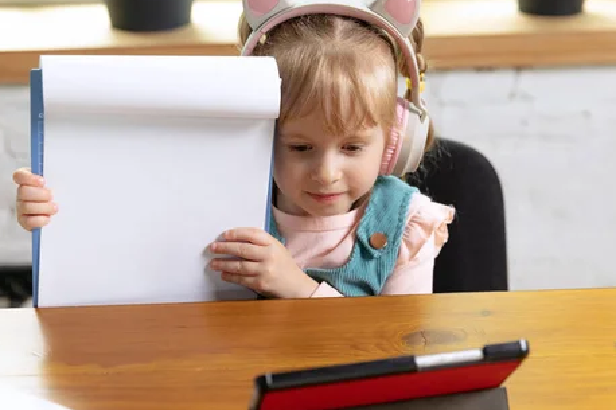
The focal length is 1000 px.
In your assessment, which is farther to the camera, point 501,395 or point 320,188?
point 320,188

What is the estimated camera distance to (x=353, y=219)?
1.20m

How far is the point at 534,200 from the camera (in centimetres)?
197

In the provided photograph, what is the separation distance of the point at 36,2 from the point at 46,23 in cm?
18

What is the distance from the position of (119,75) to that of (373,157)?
1.18 ft

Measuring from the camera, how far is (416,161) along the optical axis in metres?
1.13

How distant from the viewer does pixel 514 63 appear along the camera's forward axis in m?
1.81

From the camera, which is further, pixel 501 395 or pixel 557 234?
pixel 557 234

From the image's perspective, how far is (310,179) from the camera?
1094 millimetres

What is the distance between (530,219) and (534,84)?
286 millimetres

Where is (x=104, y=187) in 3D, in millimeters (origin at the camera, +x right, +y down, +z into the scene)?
(-185, -16, 906)

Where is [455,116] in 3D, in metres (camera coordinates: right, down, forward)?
(0.27, -0.17, 1.87)

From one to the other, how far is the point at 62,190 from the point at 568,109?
1.23 metres

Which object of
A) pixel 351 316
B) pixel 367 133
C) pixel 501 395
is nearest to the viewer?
pixel 501 395

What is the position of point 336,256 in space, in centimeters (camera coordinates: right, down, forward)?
(3, 6, 118)

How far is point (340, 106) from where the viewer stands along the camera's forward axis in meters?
1.07

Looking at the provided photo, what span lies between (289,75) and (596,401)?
19.2 inches

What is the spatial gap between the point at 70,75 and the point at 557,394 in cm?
47

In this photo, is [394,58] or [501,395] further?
[394,58]

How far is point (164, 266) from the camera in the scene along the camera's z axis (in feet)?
3.08

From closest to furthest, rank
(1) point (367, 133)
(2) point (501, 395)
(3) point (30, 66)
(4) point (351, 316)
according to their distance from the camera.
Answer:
(2) point (501, 395)
(4) point (351, 316)
(1) point (367, 133)
(3) point (30, 66)

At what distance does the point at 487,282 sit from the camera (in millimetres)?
1229

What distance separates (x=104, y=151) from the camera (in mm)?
890
